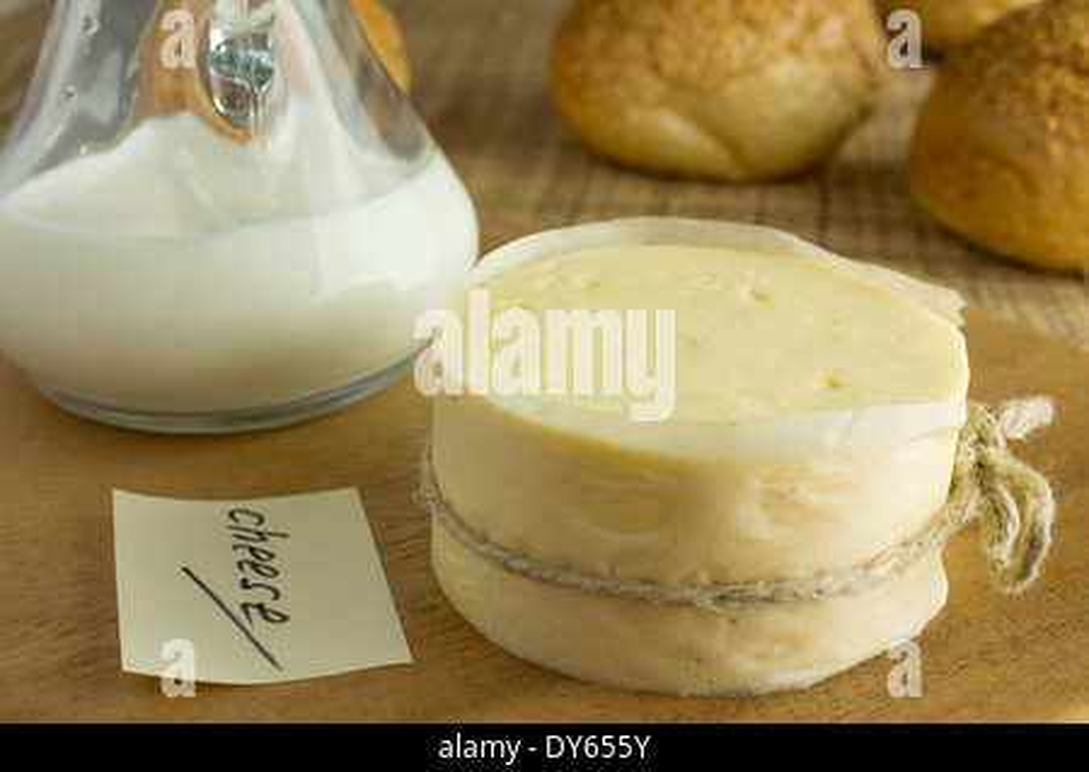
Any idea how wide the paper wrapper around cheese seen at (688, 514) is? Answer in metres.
About 0.125 m.
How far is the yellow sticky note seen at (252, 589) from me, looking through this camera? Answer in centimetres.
About 57.4 cm.
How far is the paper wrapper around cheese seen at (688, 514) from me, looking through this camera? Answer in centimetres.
About 52.0 cm.
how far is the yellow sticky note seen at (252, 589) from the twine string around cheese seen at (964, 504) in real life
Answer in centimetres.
About 19.1 cm.
